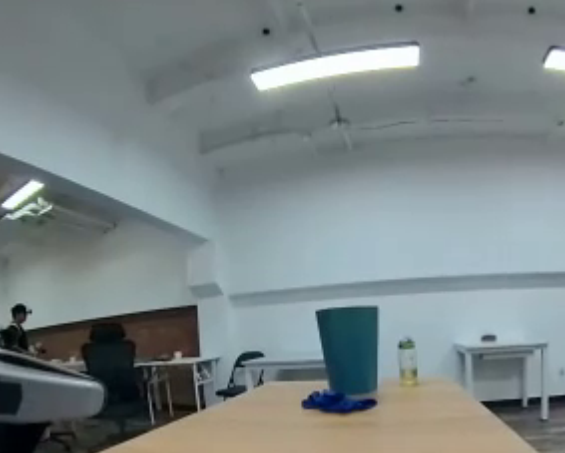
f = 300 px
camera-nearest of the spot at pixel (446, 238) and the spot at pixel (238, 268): The spot at pixel (446, 238).
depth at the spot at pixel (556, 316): 7.4 feet.
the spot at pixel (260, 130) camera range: 11.7 feet.
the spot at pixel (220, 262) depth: 12.1 feet.
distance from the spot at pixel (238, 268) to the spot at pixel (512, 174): 10.8 feet.
